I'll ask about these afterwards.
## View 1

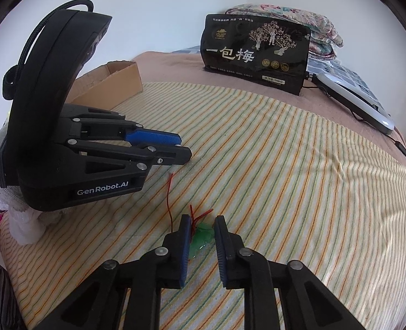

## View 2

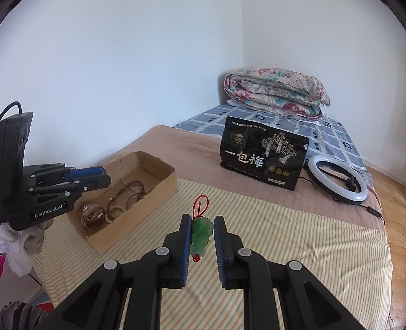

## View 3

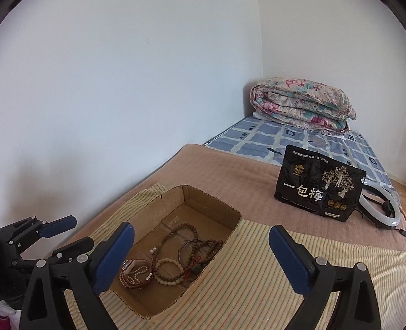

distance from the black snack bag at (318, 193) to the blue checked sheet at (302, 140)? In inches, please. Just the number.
20.8
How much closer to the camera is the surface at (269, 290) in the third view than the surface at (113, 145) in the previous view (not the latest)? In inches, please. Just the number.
14.6
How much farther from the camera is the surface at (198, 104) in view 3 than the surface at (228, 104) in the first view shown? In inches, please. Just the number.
17.7
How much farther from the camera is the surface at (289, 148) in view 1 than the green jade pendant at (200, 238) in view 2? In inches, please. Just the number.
2.1
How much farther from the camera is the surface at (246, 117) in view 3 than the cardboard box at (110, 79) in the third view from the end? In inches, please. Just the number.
37.9
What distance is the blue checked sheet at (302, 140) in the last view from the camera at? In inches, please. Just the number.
30.4
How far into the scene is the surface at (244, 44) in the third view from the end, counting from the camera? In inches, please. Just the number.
10.9
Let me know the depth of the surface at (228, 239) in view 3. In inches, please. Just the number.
10.2
